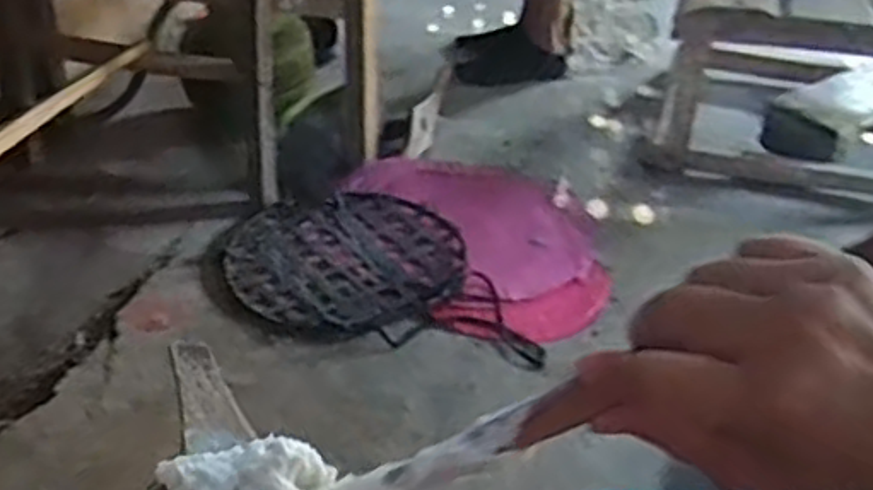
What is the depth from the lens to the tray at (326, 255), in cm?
154.4
